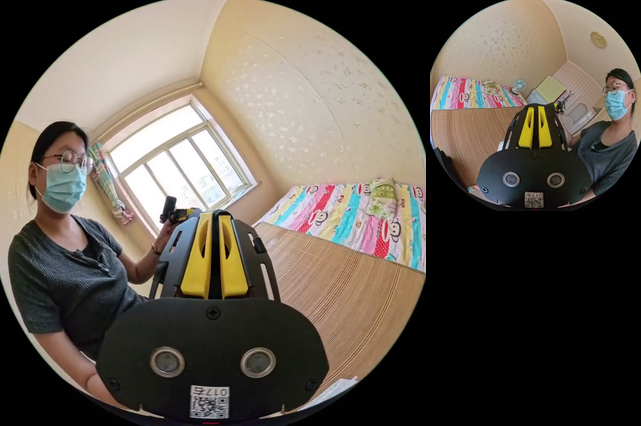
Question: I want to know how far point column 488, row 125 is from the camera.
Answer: ~57.6 cm

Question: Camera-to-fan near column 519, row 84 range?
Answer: ~149.2 cm

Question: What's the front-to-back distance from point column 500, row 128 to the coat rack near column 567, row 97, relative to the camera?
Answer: ~179.6 cm

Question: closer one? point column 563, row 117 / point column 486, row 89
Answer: Point column 486, row 89

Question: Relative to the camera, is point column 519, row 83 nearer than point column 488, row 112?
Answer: Nope

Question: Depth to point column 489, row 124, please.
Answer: ~59.4 cm

